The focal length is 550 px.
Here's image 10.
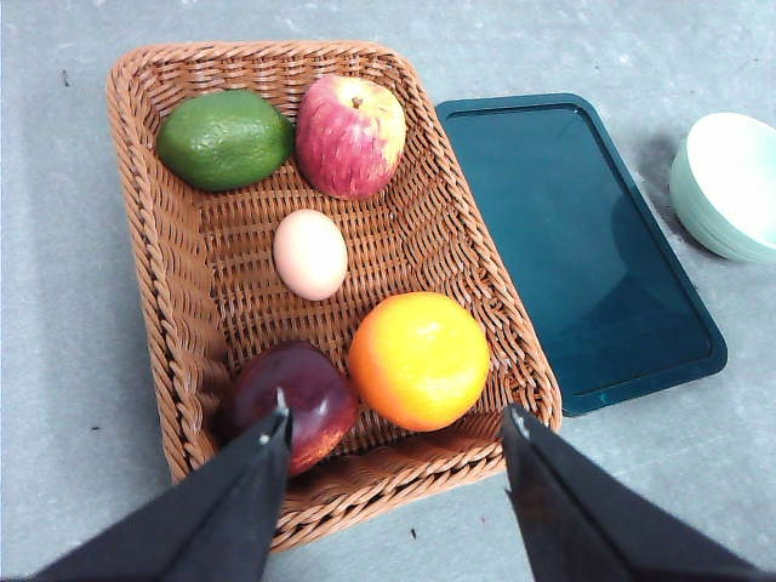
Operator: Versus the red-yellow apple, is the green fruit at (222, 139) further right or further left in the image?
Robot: left
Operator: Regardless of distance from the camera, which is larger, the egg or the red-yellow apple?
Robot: red-yellow apple
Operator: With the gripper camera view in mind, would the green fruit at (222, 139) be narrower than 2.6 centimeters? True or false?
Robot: False
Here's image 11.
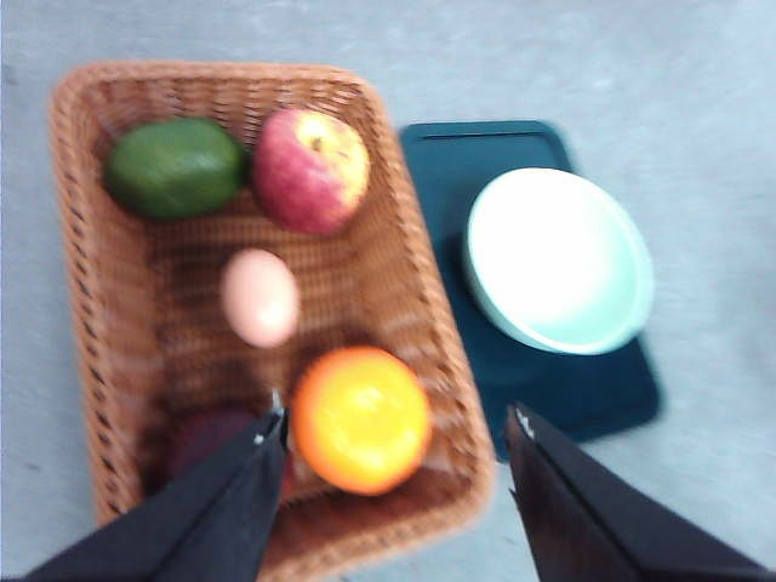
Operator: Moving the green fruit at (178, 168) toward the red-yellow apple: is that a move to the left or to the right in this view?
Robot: right
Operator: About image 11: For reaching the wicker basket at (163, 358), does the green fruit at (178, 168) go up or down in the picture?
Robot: down
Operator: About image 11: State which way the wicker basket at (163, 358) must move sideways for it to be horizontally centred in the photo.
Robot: right
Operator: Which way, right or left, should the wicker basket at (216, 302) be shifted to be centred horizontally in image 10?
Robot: right
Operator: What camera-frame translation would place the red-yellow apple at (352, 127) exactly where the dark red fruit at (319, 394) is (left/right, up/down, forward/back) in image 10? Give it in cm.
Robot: 0.9 left; 14.7 down; 6.7 back
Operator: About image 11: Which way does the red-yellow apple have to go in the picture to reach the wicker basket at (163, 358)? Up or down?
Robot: down
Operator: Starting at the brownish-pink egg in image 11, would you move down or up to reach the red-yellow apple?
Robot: up
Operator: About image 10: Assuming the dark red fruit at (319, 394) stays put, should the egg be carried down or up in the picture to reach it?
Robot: down
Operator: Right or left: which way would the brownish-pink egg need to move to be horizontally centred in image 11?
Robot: right
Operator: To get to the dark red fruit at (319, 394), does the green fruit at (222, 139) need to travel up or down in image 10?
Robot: down
